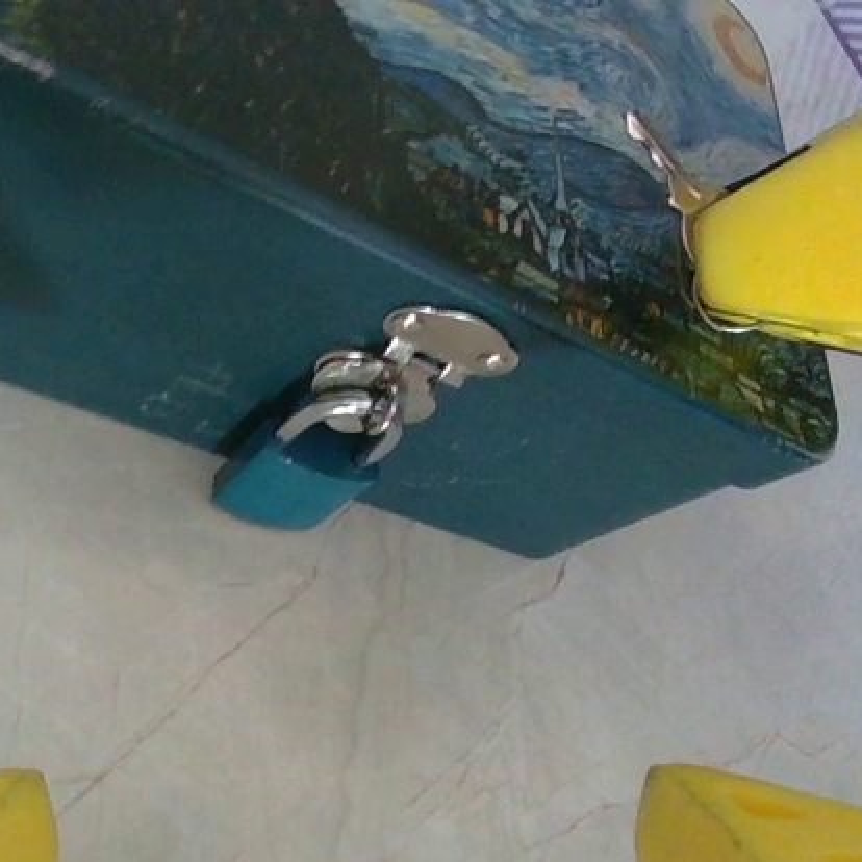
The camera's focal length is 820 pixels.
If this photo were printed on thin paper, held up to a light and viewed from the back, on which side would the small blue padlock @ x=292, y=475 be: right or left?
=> Right.
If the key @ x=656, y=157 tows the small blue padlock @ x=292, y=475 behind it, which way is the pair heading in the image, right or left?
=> Right.
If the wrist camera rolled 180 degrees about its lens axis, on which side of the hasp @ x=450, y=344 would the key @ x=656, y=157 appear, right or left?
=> Left.
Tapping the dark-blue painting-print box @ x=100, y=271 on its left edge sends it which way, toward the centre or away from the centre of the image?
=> Toward the centre.
